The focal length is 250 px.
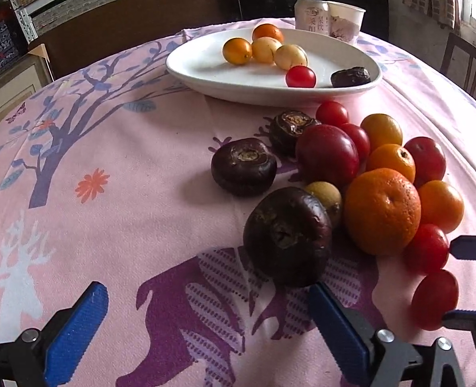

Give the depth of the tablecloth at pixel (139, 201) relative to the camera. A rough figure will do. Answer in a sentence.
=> The tablecloth at pixel (139, 201) has a depth from the camera of 16 centimetres.
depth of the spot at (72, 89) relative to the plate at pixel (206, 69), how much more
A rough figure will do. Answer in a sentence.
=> The distance from the camera to the spot at (72, 89) exceeds that to the plate at pixel (206, 69) by 5 centimetres.
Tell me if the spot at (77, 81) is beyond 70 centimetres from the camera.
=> No
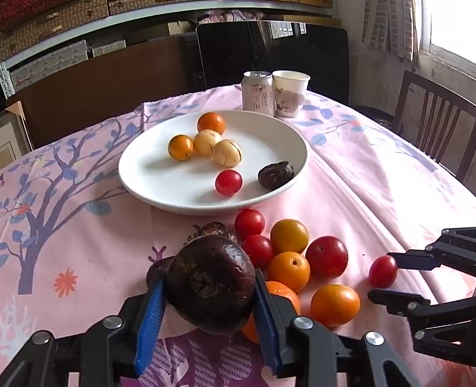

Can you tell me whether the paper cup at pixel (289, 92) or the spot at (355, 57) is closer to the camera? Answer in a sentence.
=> Looking at the paper cup at pixel (289, 92) and the spot at (355, 57), the camera sits closer to the paper cup at pixel (289, 92).
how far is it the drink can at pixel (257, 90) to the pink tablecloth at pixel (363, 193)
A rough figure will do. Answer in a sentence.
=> The pink tablecloth at pixel (363, 193) lies at a distance from the drink can at pixel (257, 90) of about 26 centimetres.
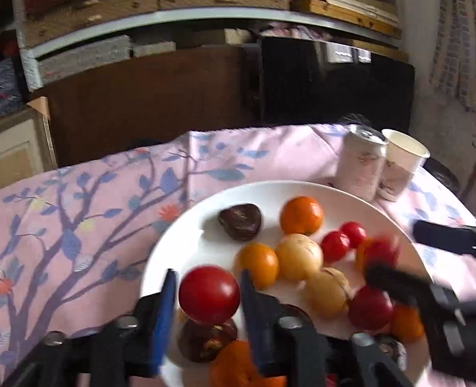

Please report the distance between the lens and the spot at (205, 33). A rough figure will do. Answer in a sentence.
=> From the viewpoint of this photo, the spot at (205, 33) is 89 centimetres away.
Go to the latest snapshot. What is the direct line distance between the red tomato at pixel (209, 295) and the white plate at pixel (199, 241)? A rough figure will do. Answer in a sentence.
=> The distance separating the red tomato at pixel (209, 295) and the white plate at pixel (199, 241) is roughly 13 centimetres.
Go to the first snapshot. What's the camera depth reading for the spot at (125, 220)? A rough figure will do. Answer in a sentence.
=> Looking through the camera, the spot at (125, 220) is about 15 centimetres away.
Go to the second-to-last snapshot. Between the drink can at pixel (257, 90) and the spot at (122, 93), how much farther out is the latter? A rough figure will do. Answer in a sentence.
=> The spot at (122, 93) is farther from the camera than the drink can at pixel (257, 90) by 54 centimetres.
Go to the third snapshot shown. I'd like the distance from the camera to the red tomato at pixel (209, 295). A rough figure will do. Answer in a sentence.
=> The red tomato at pixel (209, 295) is at a depth of 10 centimetres.
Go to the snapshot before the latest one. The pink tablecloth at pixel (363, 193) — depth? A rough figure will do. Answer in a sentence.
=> The picture puts the pink tablecloth at pixel (363, 193) at a depth of 29 centimetres.
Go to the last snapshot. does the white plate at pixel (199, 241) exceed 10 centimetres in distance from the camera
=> Yes
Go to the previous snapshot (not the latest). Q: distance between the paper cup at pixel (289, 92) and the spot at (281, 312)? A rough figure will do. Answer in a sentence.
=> The paper cup at pixel (289, 92) and the spot at (281, 312) sit about 43 centimetres from each other.
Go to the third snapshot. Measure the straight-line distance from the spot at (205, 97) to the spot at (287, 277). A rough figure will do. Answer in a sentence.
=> The segment joining the spot at (205, 97) and the spot at (287, 277) has a length of 87 centimetres.
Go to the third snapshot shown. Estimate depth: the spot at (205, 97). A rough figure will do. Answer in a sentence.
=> The spot at (205, 97) appears at a camera distance of 92 centimetres.
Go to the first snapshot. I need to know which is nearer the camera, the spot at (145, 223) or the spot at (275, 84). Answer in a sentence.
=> Depth-wise, of the spot at (145, 223) and the spot at (275, 84), the nearer is the spot at (145, 223).
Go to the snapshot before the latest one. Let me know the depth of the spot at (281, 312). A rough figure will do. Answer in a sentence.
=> The range from the camera to the spot at (281, 312) is 8 centimetres.
